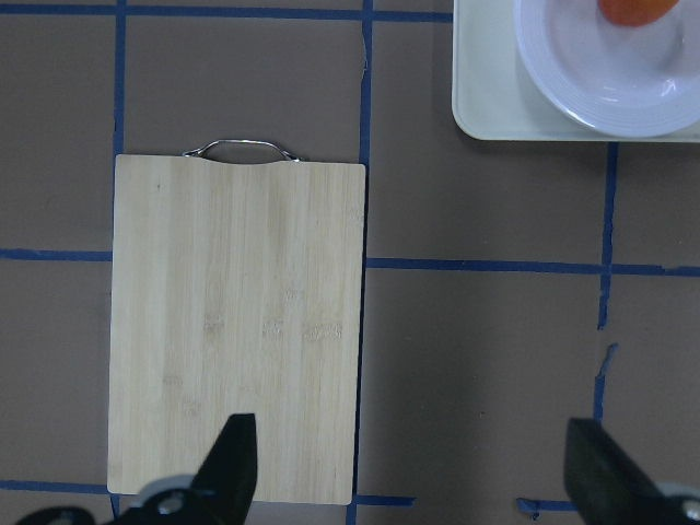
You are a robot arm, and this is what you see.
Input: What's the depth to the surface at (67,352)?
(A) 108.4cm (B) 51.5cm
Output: (B)
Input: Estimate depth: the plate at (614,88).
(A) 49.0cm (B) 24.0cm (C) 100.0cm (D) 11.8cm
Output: (A)
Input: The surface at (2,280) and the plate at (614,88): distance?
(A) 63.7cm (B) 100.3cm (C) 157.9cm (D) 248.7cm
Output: (A)
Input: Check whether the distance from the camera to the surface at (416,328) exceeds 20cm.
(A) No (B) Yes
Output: (B)
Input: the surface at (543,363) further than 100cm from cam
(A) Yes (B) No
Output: (B)
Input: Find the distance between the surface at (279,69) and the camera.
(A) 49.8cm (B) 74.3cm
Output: (A)
